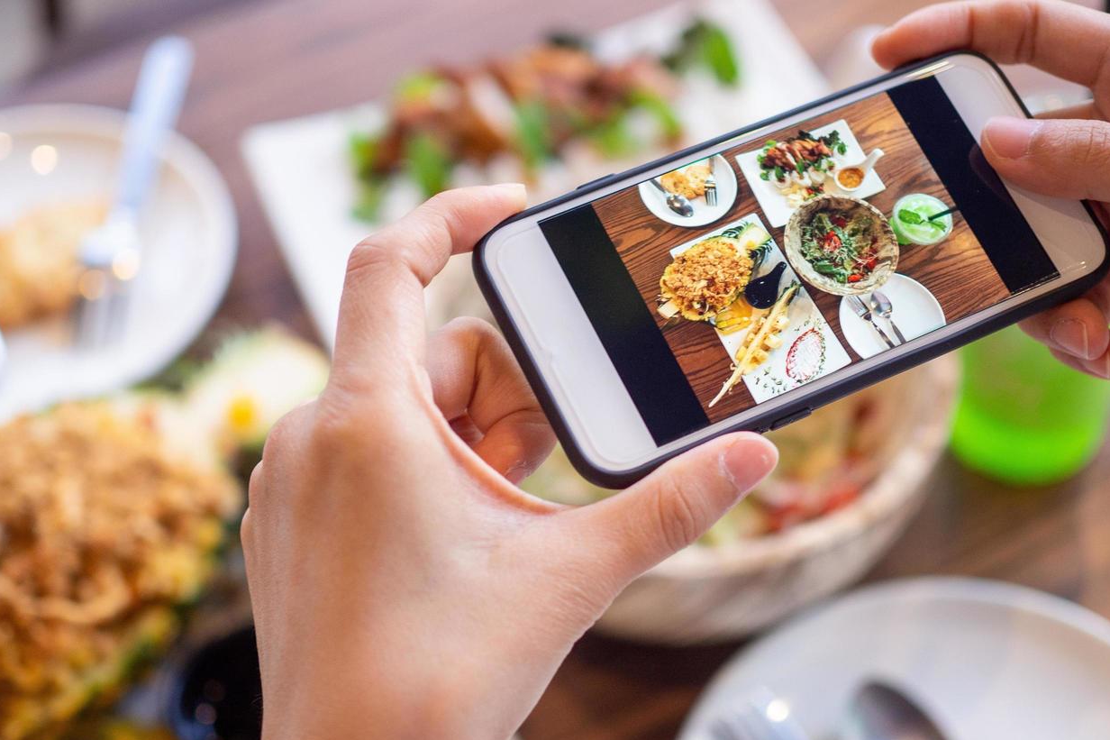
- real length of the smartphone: 5.9 inches
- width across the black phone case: 2.9 inches
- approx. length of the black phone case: 5.9 inches
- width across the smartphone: 2.9 inches
